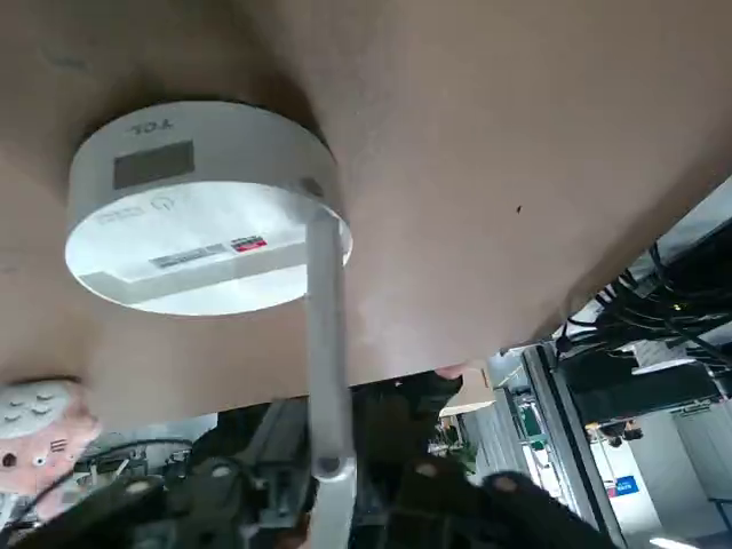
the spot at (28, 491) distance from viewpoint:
36.1 cm
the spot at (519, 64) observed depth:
17.2 cm
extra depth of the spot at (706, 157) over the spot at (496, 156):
4.0 cm
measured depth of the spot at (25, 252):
21.8 cm
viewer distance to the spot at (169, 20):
13.0 cm
